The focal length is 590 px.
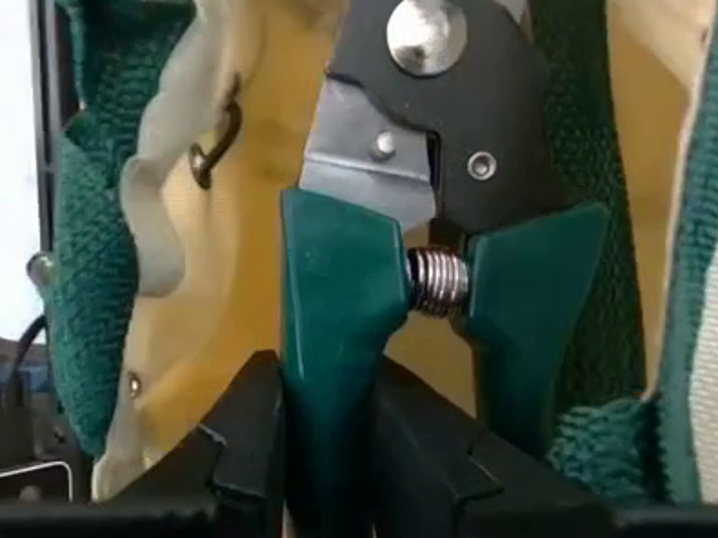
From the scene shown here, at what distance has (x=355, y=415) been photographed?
0.10 m

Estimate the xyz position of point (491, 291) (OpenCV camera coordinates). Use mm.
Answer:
(22, 4, 103)

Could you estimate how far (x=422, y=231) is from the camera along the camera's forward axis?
4.26 inches

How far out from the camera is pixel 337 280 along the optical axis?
98 millimetres

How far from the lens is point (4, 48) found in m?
1.52

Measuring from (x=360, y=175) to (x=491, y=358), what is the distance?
3.8 cm

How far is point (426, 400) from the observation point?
86mm

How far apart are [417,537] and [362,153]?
0.199 ft

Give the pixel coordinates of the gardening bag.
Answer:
(153, 320)

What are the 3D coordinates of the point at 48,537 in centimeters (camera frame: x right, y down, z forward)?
(-1.8, 1.5, 3.1)

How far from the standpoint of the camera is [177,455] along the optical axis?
0.07 m

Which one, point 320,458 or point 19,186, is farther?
point 19,186

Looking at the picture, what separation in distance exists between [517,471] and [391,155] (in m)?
0.06

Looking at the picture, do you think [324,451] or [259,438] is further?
[324,451]

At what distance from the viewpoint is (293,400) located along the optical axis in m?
0.10

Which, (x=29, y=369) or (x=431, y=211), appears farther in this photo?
(x=29, y=369)

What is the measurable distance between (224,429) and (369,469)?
0.03m

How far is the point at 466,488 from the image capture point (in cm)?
6.3
